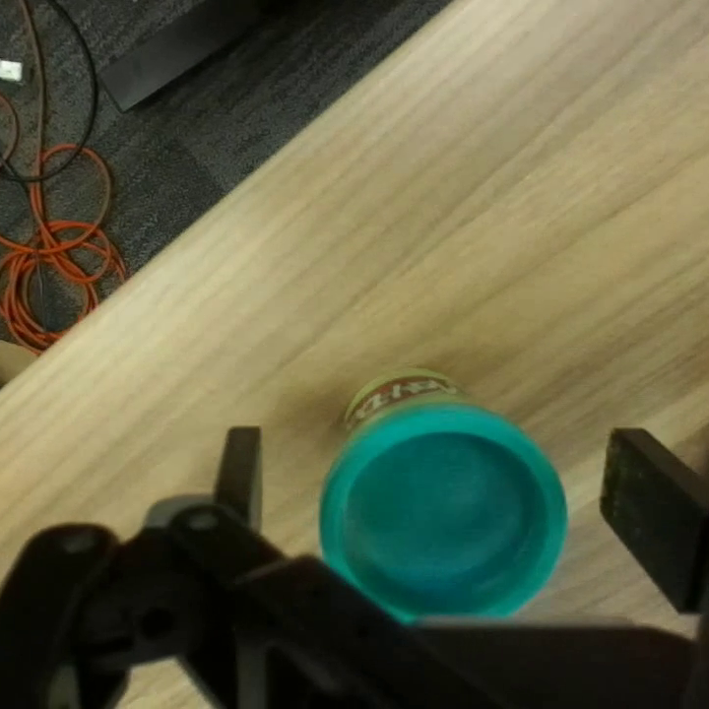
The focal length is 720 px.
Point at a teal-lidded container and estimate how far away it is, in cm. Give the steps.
Pixel: (444, 515)
Endpoints: (346, 443), (543, 584)
Apparent size = sqrt((543 - 346)^2 + (584 - 443)^2) = 242 px
Physical size ≈ 5.2 cm
Depth = focal length * physical size / apparent size = 720 * 5.2 / 242 = 15.5 cm
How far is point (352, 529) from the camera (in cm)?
15.4
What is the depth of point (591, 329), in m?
0.193
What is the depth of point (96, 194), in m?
1.273
